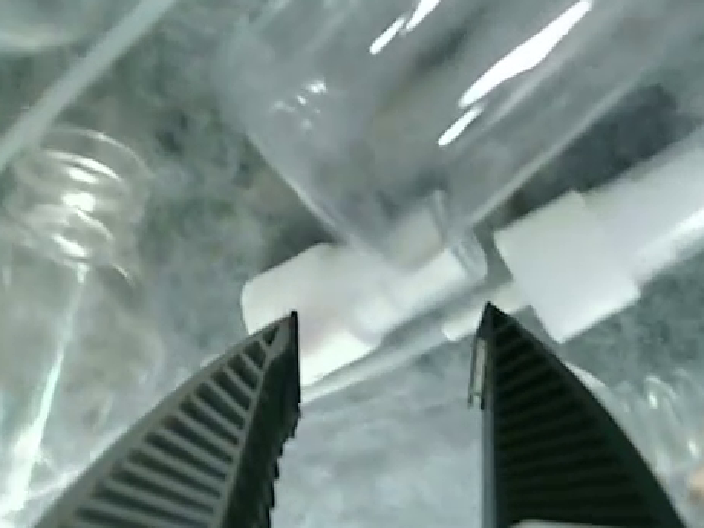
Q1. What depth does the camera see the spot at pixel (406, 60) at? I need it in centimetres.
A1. Approximately 11.9 cm.

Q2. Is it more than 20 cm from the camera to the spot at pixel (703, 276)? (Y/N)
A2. N

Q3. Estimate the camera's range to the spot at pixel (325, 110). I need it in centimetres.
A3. Looks like 12.3 cm.

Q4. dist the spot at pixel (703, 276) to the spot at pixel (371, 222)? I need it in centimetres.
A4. They're about 6.9 cm apart.

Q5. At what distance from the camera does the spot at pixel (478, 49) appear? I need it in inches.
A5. 4.7 in or so.

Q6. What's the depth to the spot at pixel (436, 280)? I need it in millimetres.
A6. Estimated at 129 mm.

